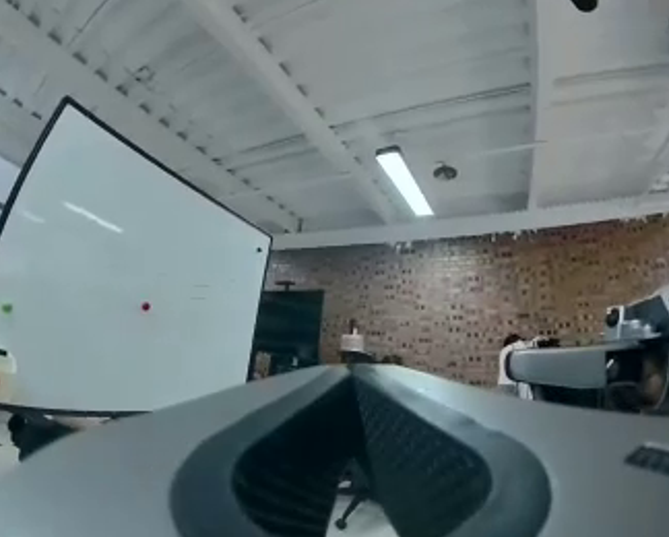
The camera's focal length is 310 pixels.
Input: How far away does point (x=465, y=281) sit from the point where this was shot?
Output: 384.2 centimetres
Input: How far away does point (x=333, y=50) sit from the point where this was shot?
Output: 199.1 centimetres
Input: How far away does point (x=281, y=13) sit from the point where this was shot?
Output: 169.8 centimetres
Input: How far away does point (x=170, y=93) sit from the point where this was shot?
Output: 259.1 centimetres
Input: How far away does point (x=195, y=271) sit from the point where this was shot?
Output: 143.2 centimetres
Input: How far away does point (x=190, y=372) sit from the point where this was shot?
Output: 140.1 centimetres
